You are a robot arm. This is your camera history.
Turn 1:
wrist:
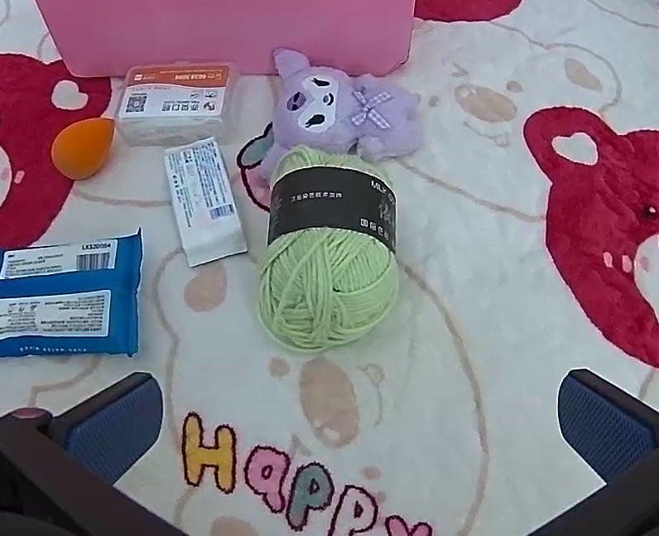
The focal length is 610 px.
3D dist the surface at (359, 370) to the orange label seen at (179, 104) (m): 0.227
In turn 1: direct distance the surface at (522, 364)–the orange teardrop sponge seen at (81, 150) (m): 0.332
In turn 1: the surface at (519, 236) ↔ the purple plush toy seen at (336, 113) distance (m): 0.148
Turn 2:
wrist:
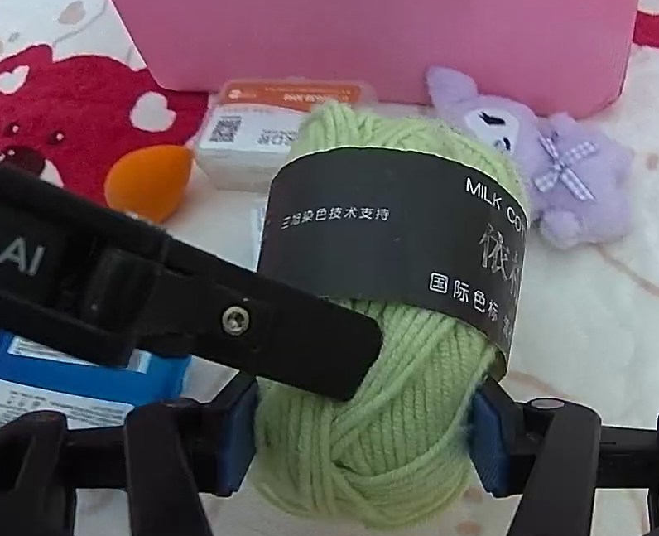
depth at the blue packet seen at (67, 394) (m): 0.252
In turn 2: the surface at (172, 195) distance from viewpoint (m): 0.316
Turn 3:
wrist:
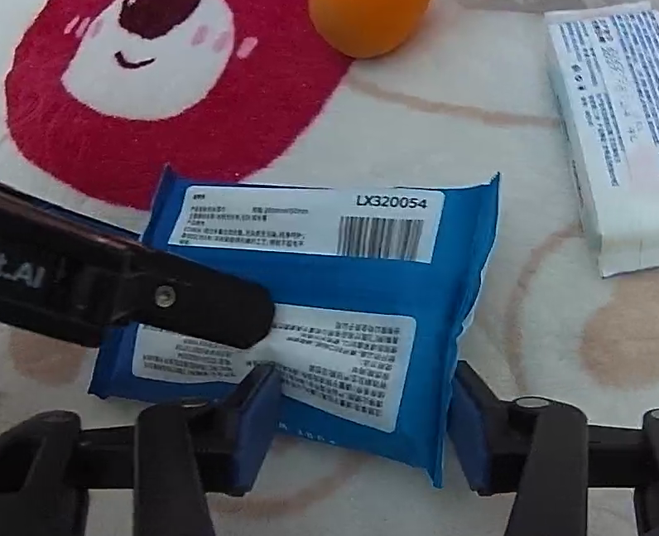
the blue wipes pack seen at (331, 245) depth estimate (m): 0.167
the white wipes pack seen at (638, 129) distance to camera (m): 0.154
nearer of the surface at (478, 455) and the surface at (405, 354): surface at (478, 455)
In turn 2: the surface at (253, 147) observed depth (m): 0.305
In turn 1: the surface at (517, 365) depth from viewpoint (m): 0.355
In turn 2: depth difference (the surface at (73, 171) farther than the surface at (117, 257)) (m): 0.281
